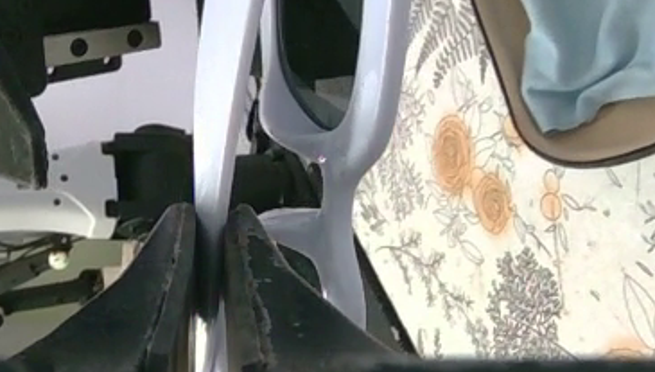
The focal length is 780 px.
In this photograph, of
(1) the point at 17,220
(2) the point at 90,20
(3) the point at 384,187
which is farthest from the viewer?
(1) the point at 17,220

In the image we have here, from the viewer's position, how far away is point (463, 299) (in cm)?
39.4

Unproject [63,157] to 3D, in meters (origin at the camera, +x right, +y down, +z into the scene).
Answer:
(-0.195, -0.020, 0.553)

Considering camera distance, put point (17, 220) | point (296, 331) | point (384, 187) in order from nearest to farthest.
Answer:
point (296, 331)
point (384, 187)
point (17, 220)

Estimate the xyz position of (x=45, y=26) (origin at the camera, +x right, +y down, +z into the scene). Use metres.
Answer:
(-0.085, -0.048, 0.223)

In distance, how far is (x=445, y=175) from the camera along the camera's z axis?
1.326 feet

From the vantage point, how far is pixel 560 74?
252 mm

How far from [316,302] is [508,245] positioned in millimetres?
274

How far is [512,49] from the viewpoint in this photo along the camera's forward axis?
26.3 centimetres

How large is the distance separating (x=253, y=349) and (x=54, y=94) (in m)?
0.833

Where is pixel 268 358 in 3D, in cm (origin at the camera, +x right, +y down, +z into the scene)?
(-0.6, 1.6, 7.4)

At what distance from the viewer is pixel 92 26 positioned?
0.763 ft

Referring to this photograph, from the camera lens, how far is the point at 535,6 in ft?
0.852

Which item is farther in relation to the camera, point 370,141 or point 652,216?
point 652,216

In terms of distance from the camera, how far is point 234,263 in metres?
0.108

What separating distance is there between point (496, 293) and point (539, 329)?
0.033 metres

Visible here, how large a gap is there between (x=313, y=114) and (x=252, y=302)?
64 mm

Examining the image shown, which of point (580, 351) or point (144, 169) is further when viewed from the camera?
point (144, 169)

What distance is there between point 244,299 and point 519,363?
0.206 feet

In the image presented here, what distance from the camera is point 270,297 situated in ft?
0.307

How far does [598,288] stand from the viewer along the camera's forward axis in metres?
0.303

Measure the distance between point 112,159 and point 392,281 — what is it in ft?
0.759

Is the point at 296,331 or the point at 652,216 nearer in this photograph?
the point at 296,331
